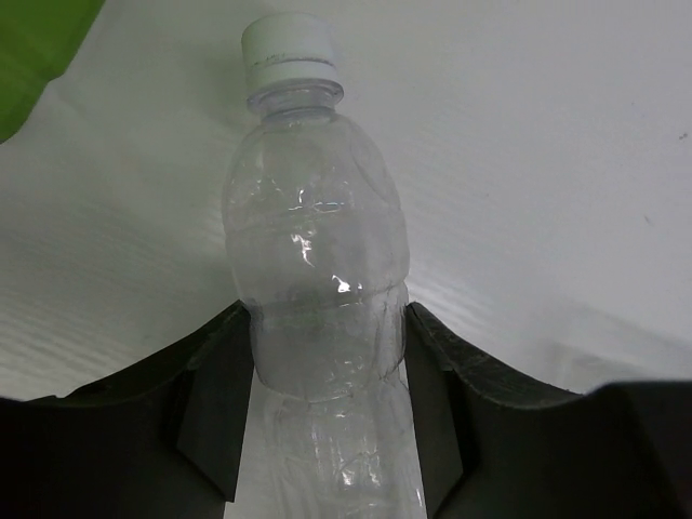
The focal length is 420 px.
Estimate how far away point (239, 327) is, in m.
0.123
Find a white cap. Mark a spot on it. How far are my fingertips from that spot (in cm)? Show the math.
Where the fingertips would meet: at (332, 311), depth ≈ 14.9 cm
White cap: at (287, 45), depth ≈ 13.1 cm
Forward = object depth - fingertip depth = 13.1 - 14.9 = -1.8 cm
Right of the fingertips ≈ -1.3 cm
Down from the fingertips ≈ -8.5 cm
Distance = √(forward² + right² + down²) = √((-1.8)² + (-1.3)² + (-8.5)²) = 8.8 cm
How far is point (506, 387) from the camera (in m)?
0.075
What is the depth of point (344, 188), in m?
0.140
